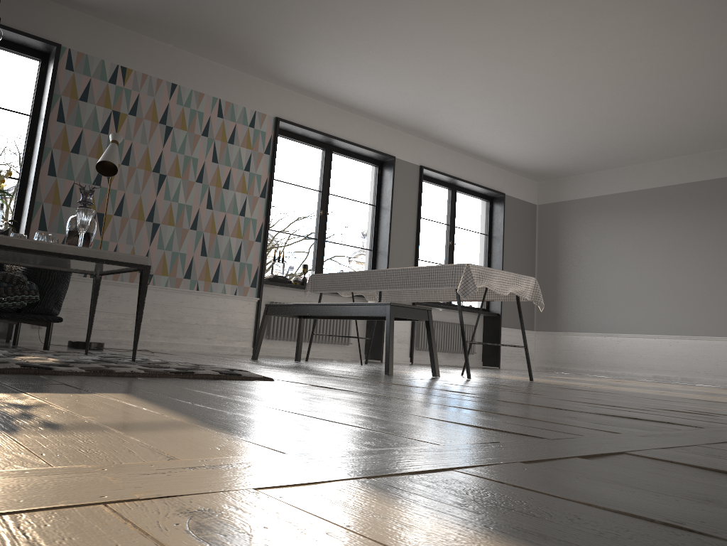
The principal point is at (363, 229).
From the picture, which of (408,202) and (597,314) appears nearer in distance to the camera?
(408,202)

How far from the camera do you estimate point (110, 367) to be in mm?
2291

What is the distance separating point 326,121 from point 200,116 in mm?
1641

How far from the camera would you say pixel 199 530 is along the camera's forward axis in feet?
1.71

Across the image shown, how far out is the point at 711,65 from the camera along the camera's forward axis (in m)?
5.92

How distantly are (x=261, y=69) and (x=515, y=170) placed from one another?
463 cm

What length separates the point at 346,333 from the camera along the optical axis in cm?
764

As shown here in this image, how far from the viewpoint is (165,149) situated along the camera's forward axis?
6180mm

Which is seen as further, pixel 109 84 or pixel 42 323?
pixel 109 84

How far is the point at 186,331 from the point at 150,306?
0.44 metres

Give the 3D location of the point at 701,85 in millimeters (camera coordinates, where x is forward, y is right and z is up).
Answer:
(6364, 3420, 1460)

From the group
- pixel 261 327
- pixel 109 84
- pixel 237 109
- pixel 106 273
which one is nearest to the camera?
pixel 106 273

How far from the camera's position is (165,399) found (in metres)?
1.53

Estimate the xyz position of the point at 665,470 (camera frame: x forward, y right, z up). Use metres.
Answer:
(1.02, 0.49, -0.39)

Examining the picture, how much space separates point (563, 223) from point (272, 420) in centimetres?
911

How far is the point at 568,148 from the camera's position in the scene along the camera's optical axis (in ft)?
27.9

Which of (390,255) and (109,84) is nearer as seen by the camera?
(109,84)

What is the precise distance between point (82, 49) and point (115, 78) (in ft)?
1.20

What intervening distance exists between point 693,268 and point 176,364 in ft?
24.3

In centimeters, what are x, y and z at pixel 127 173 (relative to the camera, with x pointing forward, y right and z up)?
(591, -222, 53)

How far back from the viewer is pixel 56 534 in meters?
0.48

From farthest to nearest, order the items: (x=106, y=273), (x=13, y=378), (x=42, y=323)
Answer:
(x=42, y=323)
(x=106, y=273)
(x=13, y=378)

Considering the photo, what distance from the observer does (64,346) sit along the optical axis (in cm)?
505
